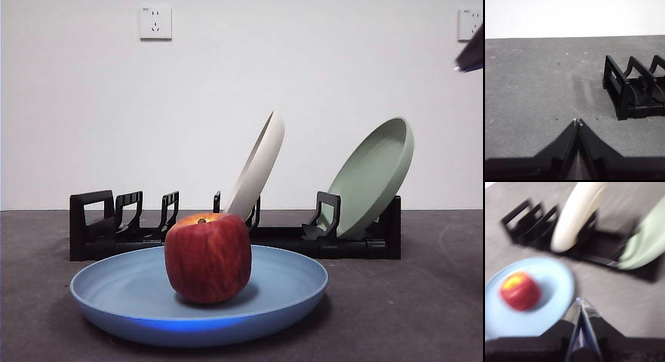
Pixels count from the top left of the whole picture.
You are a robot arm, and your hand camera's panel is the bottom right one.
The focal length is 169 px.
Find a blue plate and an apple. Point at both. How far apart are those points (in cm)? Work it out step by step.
Blue plate: at (556, 283), depth ≈ 36.6 cm
Apple: at (520, 290), depth ≈ 28.5 cm
Gap in the image plane ≈ 4.8 cm
Depth gap = 36.6 - 28.5 = 8.1 cm
Distance = √(gap in the image plane² + depth gap²) = √(4.8² + 8.1²) = 9.4 cm
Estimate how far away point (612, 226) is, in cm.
47.8
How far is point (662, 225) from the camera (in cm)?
32.3
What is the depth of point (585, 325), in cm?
10.0
